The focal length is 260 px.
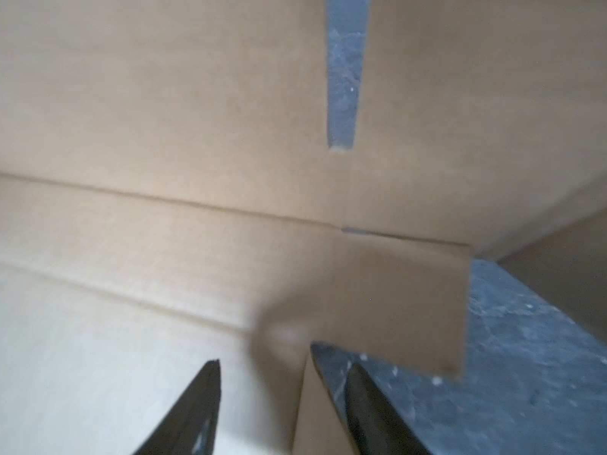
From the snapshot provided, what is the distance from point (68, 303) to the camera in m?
0.128

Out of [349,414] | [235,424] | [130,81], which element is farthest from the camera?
[235,424]

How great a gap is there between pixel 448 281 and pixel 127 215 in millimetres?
164

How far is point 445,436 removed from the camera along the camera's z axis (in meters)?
0.113

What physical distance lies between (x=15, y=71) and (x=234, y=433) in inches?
5.92

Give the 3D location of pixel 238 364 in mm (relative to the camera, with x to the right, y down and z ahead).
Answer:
(-32, 63, 123)

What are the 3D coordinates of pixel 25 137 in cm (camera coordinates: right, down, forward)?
(-11.3, -3.4, 9.4)

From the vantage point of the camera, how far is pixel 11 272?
13.5cm

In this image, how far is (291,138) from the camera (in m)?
0.071

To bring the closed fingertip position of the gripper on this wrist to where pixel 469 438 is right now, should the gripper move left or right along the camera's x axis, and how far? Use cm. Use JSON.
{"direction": "right", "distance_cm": 7.8}

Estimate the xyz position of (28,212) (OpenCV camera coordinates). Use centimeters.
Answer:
(-16.5, -0.9, 14.0)

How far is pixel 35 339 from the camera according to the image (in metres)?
0.127

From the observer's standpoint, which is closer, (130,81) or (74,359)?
(130,81)

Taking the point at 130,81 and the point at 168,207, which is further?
the point at 168,207

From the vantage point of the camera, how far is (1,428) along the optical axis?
0.121m

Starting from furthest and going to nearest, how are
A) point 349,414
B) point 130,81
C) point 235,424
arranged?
point 235,424
point 349,414
point 130,81

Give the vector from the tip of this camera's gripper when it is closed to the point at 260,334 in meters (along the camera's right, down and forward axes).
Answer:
(-0.013, -0.001, 0.030)

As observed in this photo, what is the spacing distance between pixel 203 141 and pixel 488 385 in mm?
144

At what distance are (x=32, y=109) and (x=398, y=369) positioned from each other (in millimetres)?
167

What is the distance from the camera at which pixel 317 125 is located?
6.7 centimetres

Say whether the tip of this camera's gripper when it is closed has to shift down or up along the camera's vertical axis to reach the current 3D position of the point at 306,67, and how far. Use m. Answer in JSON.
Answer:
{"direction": "up", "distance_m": 0.081}

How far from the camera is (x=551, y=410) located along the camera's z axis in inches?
4.38

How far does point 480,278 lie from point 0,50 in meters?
0.178

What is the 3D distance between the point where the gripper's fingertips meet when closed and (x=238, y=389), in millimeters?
43

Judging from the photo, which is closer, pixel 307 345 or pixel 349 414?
pixel 349 414

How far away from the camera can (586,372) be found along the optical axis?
0.367 ft

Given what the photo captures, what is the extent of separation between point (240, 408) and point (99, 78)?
0.436 feet
